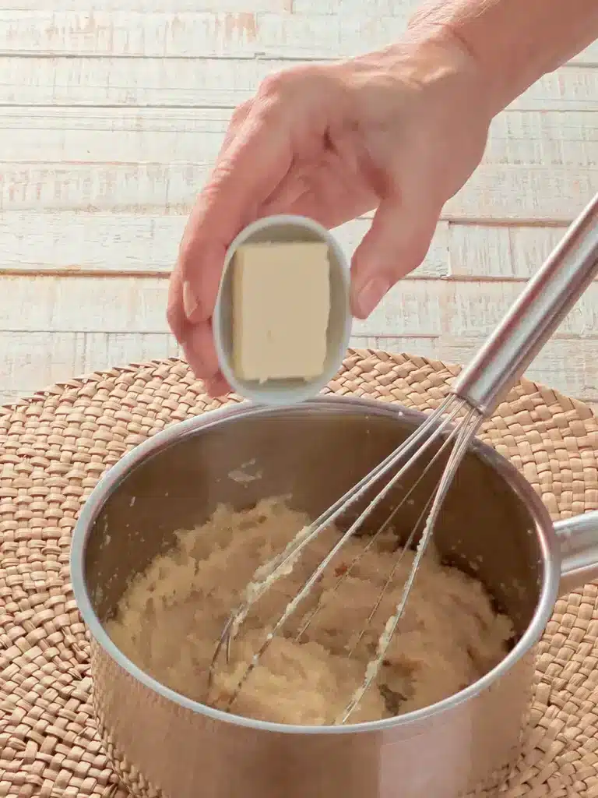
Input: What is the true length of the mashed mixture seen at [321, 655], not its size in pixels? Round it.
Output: 16 cm
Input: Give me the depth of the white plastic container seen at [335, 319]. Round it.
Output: 69 cm
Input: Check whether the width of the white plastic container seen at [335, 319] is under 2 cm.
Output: no
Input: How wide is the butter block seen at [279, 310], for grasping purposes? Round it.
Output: 4 cm
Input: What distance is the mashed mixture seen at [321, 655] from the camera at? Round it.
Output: 73 cm
